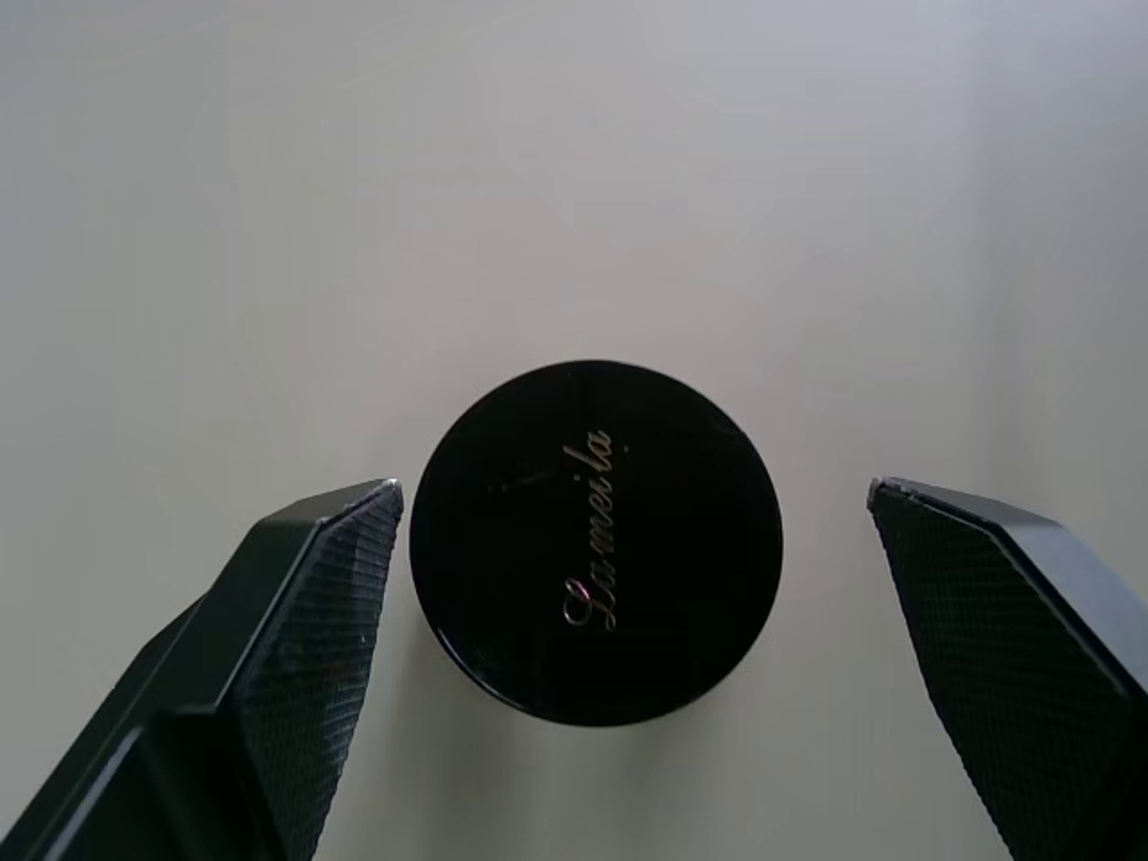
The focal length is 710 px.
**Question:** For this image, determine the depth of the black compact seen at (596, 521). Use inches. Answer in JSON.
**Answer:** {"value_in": 4}

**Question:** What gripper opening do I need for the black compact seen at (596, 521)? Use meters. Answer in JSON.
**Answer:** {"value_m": 0.05}

